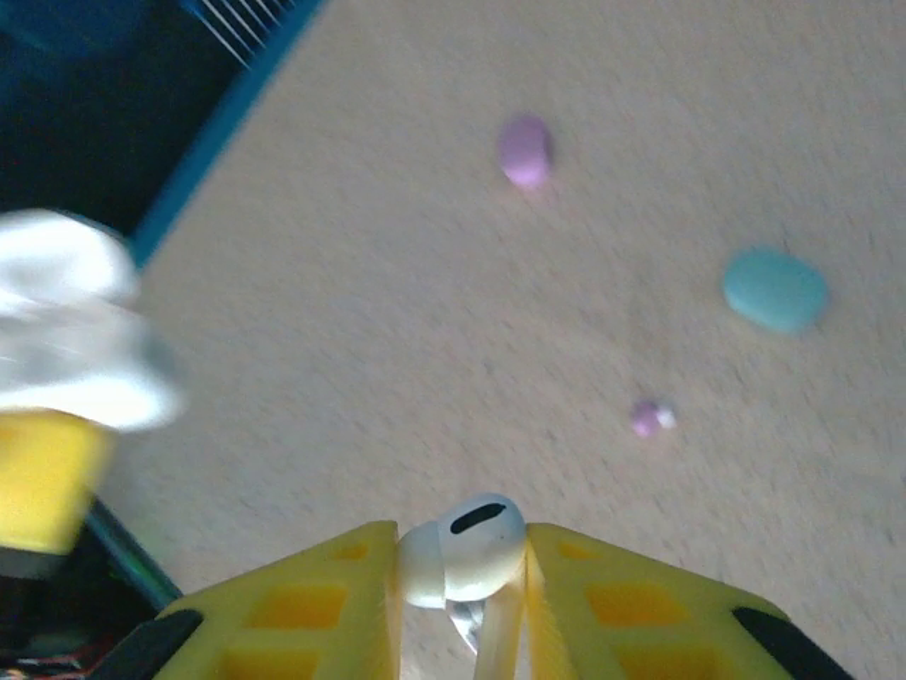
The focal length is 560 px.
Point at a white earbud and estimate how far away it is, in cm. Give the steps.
Position in the image: (457, 558)
Opposite edges: (442, 516), (484, 598)
Size in pixels = sqrt((484 - 442)**2 + (598 - 516)**2) = 92 px
True size ~ 1.3 cm
Depth = focal length * true size / size in pixels = 560 * 1.3 / 92 = 7.9 cm
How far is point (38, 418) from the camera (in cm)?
12.8
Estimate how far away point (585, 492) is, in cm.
35.6
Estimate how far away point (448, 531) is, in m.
0.085
